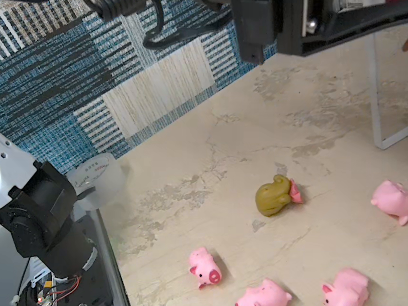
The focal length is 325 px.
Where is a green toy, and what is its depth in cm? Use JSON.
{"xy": [276, 200], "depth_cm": 37.7}
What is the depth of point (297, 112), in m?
0.539
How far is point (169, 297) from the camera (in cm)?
37.1
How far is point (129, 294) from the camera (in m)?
0.399
